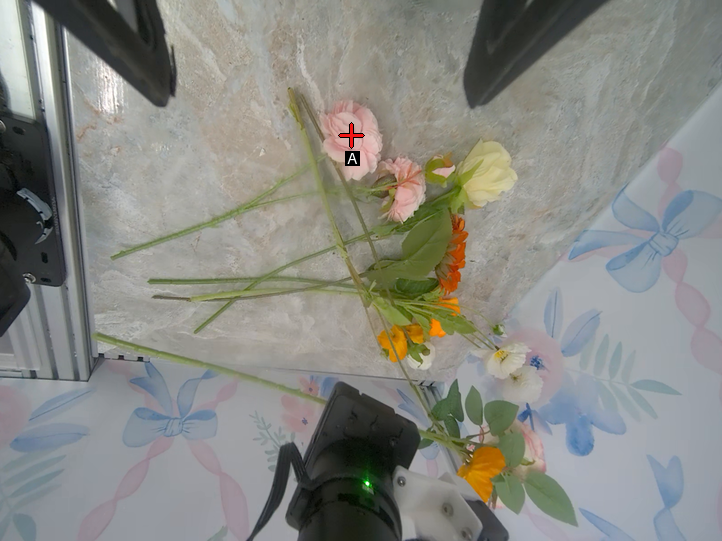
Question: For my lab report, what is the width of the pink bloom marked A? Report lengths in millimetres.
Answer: Around 59 millimeters, I'd say.

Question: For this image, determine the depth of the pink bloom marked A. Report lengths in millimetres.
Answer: The camera is 301 millimeters from the pink bloom marked A.

